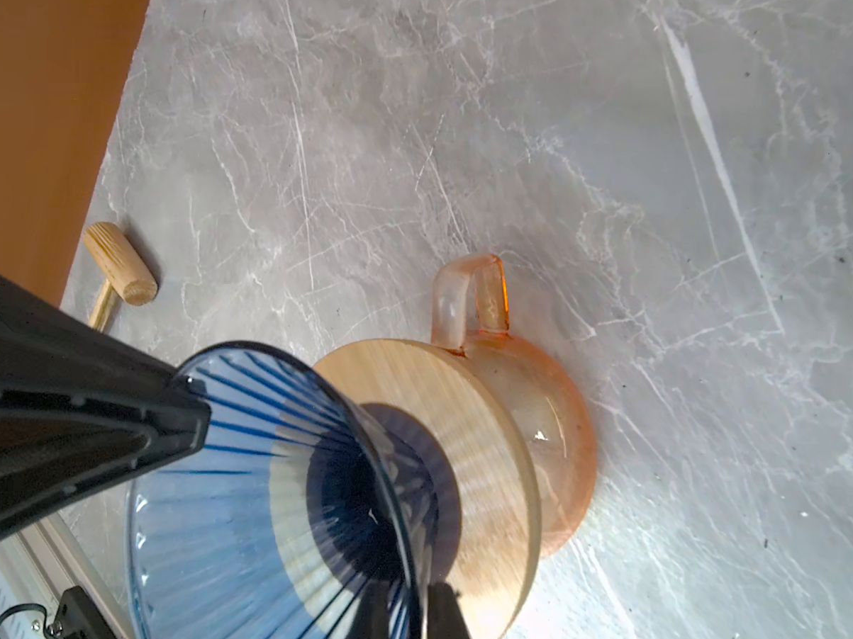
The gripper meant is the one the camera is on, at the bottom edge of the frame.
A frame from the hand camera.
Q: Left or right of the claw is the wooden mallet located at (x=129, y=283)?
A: Left.
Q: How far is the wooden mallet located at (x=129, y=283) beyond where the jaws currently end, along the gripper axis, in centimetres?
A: 27.7 cm.
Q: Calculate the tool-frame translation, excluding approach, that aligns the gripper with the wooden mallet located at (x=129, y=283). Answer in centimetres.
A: 21.2 cm to the left and 4.1 cm down.
